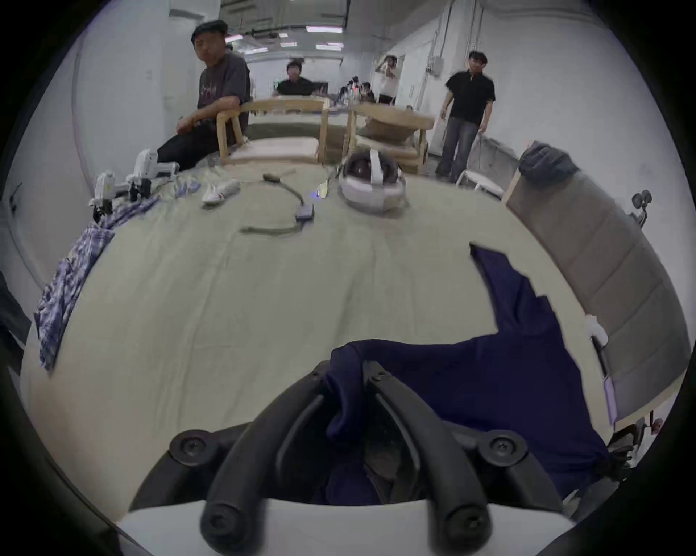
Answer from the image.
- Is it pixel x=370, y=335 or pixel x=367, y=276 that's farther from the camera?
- Pixel x=367, y=276
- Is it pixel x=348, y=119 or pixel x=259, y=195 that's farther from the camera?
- Pixel x=348, y=119
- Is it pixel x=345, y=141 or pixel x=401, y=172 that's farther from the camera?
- Pixel x=345, y=141
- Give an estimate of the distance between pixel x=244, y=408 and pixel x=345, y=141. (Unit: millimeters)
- Approximately 1614 millimetres
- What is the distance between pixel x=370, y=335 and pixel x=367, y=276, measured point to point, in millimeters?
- Approximately 110 millimetres
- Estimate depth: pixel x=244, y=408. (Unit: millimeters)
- Approximately 193 millimetres
